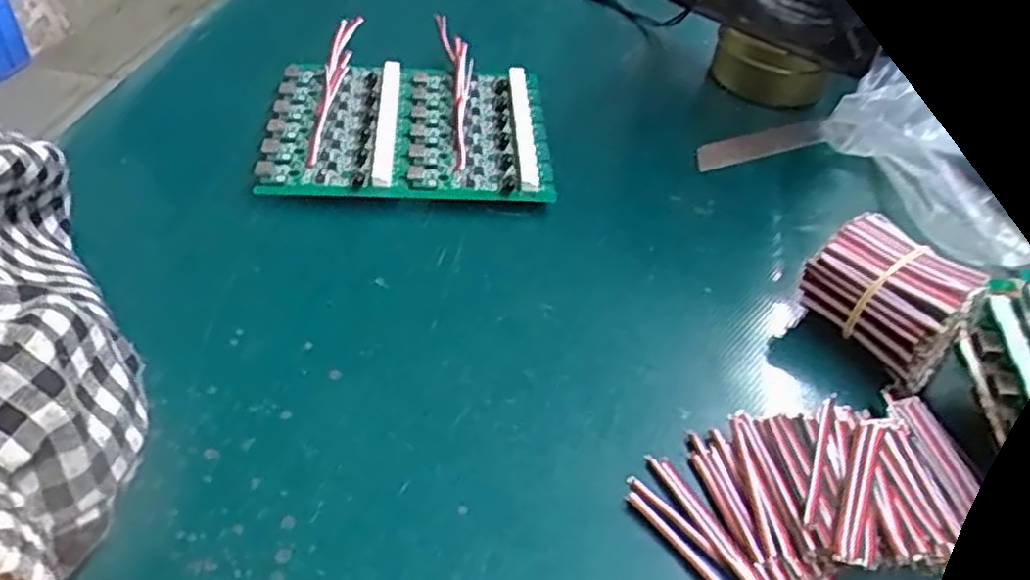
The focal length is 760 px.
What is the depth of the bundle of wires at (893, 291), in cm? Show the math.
Endpoints: (818, 250), (951, 340)
Physical size ≈ 5.7 cm
Size in pixels = √((951 - 818)² + (340 - 250)²) = 161 px
Depth = focal length × physical size / size in pixels = 760 × 5.7 / 161 = 26.9 cm
